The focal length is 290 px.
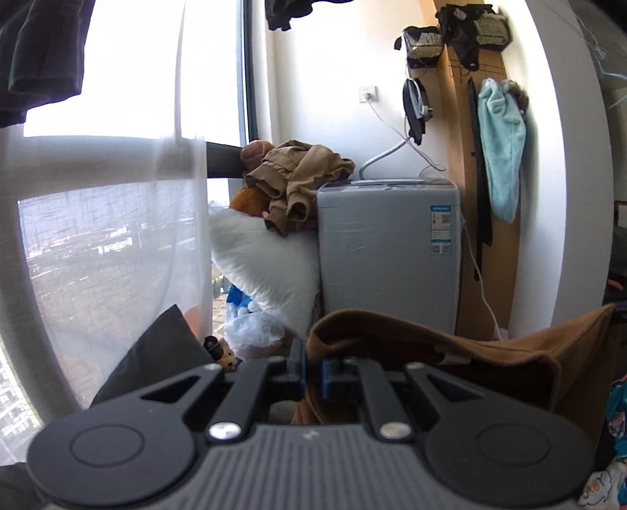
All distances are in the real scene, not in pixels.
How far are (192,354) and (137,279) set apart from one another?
236 mm

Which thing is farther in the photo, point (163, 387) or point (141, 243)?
point (141, 243)

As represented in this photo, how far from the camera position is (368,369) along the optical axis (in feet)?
0.316

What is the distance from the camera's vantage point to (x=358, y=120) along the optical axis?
118.6cm

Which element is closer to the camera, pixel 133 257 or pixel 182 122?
pixel 133 257

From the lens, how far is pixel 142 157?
613 millimetres

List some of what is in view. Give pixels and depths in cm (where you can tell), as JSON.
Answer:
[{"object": "dark cushion", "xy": [157, 353], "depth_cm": 61.6}, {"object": "sheer curtain", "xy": [129, 235], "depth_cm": 59.8}, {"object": "brown garment", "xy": [490, 365]}, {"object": "white plastic bag", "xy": [255, 326], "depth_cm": 93.1}]

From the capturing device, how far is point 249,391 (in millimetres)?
78

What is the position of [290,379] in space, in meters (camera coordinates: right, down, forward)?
(-0.008, 0.036, 0.099)

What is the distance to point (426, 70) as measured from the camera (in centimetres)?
102.0

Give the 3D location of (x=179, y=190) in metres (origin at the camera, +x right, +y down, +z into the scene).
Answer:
(-0.387, -0.254, 0.765)

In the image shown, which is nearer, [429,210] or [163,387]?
[163,387]

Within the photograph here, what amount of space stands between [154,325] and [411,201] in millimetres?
788

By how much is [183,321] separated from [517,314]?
3.983ft

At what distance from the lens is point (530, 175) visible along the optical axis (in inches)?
31.27

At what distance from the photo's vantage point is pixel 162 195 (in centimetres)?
69.4

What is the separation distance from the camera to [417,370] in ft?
0.295

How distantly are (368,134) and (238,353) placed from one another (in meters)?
1.065
